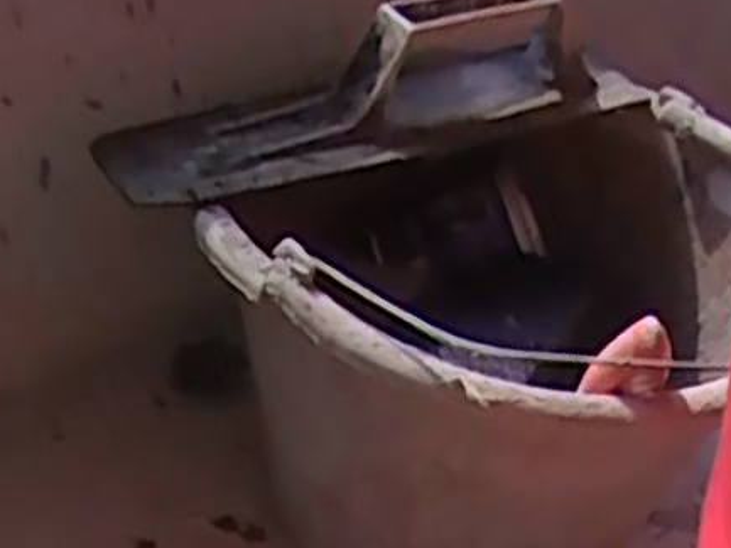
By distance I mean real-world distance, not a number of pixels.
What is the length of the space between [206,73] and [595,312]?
0.811ft

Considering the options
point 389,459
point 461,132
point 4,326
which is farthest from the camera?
point 4,326

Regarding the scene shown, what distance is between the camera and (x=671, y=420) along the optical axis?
442 millimetres

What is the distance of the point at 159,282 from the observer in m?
0.615

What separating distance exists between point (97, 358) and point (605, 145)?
1.011 feet

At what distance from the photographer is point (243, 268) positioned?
483 millimetres

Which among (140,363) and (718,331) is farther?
(140,363)

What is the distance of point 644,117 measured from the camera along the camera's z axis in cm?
61.1

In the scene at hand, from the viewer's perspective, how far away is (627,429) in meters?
0.443

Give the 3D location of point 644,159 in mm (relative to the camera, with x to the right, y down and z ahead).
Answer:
(144, -59, 619)

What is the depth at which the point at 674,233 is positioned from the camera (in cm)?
63.1

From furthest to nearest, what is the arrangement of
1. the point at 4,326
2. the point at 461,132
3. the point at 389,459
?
the point at 4,326, the point at 461,132, the point at 389,459

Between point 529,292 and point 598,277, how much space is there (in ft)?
0.125

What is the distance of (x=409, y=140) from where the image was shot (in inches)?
22.07

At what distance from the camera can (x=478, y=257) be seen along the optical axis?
617 millimetres

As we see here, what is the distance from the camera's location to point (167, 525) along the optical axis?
0.615 meters

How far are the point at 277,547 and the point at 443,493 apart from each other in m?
0.151

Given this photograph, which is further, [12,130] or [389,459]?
[12,130]

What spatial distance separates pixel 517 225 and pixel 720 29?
0.409 meters

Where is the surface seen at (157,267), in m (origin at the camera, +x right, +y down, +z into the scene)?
(-0.104, -0.003, 0.596)

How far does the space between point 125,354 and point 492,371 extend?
0.314 metres

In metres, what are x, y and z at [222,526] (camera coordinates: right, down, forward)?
(-0.075, 0.133, 0.623)
